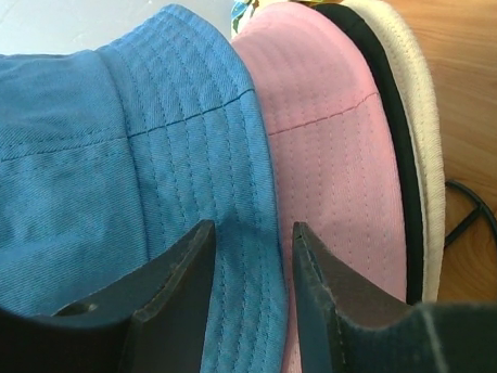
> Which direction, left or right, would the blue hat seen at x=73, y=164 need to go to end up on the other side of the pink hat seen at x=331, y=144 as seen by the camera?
right
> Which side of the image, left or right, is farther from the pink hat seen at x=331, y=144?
left
